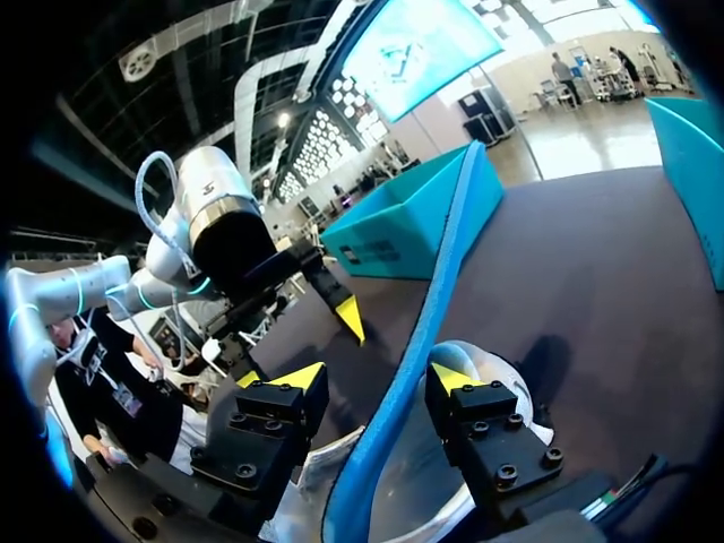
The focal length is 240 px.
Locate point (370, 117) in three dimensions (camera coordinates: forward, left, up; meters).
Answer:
(5.088, 0.184, 4.122)

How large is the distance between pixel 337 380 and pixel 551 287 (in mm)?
320

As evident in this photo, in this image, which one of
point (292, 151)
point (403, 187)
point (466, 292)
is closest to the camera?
point (466, 292)

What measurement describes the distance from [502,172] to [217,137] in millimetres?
6053

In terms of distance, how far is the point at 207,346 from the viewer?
5.431 ft

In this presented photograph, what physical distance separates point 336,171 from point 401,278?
6613 millimetres

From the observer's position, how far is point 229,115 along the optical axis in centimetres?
378.3

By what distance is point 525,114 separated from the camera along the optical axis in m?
3.92

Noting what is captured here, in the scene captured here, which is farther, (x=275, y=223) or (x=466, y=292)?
(x=275, y=223)

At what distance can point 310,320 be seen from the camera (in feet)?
1.94

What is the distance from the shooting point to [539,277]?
0.811 feet

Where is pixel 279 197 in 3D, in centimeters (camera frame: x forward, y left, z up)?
(647.9, 294.6, 244.4)

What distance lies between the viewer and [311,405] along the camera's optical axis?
0.279 feet

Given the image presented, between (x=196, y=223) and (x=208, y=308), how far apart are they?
3.06m

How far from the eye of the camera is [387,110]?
4.545 ft

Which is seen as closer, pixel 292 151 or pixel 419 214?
pixel 419 214

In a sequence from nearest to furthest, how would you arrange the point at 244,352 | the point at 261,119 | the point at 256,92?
the point at 244,352
the point at 256,92
the point at 261,119

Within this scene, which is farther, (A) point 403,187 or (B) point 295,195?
(B) point 295,195

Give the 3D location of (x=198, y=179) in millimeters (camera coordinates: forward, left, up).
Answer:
(215, 222, 123)

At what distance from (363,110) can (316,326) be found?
628.5 cm

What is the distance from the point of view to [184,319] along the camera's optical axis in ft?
11.28

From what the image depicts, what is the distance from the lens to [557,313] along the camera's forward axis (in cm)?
19.5

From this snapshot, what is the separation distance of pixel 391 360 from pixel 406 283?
0.18m
